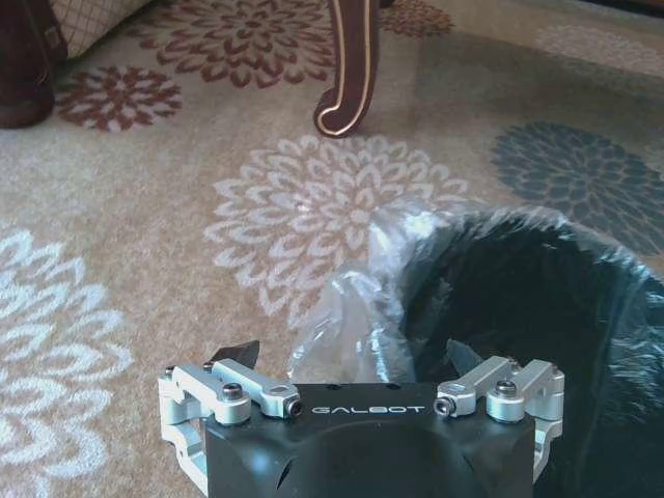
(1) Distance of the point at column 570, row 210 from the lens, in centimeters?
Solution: about 72.5 centimeters
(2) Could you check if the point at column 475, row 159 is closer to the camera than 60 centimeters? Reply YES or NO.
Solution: NO
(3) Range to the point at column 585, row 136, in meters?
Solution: about 0.891 meters
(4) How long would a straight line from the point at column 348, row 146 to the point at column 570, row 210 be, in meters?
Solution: about 0.413 meters
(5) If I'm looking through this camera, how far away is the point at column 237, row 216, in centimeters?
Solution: about 60.7 centimeters
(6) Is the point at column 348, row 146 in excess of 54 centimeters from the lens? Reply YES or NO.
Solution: YES
